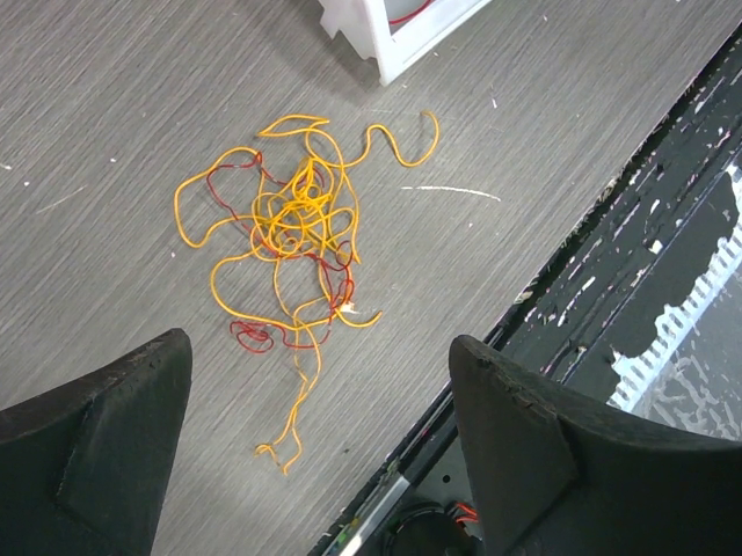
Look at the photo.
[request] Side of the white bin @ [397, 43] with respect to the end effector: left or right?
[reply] right
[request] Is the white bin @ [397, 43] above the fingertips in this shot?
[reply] yes
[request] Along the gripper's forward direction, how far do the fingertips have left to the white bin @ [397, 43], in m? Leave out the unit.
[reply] 0.237
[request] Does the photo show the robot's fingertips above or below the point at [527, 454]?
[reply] above
